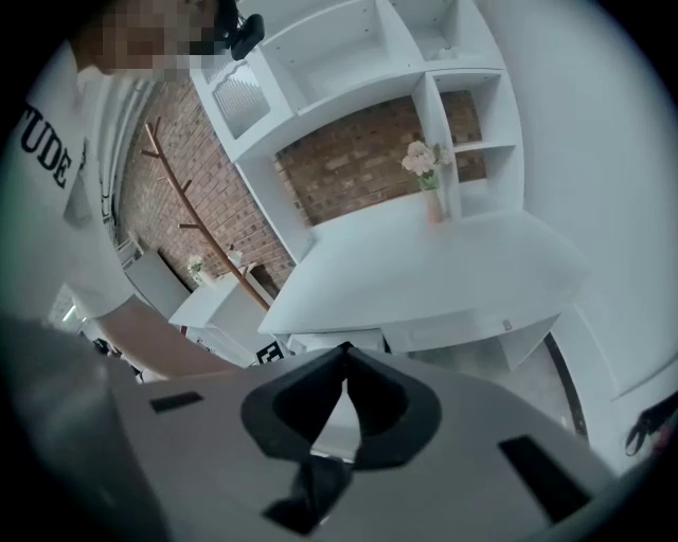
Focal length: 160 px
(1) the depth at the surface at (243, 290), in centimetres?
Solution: 97.6 centimetres
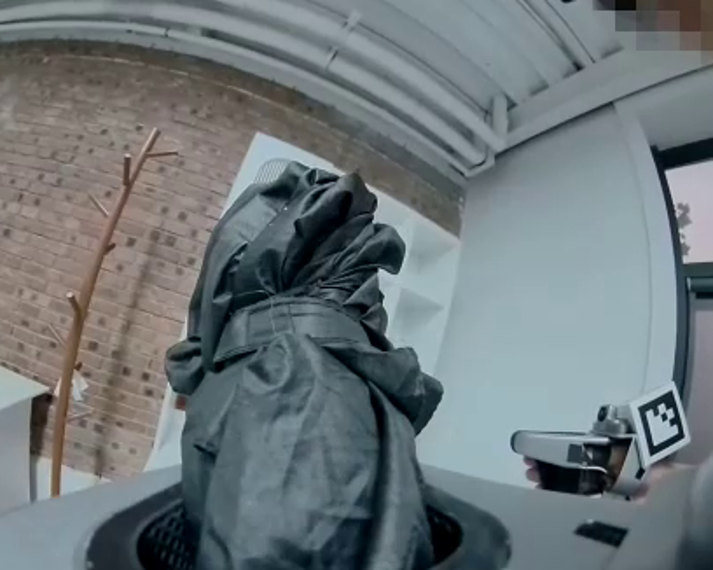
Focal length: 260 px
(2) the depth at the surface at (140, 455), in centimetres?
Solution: 72.4 centimetres
